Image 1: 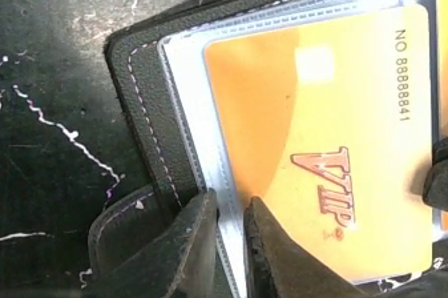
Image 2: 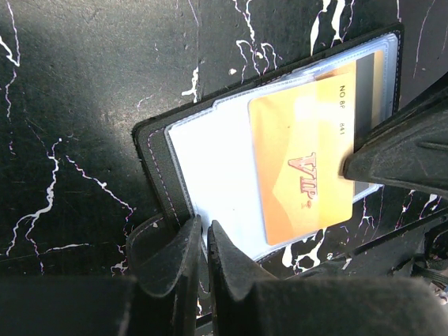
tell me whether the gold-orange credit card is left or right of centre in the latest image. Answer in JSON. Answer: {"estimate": "right"}
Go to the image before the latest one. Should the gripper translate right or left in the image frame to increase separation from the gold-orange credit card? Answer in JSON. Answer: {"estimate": "left"}
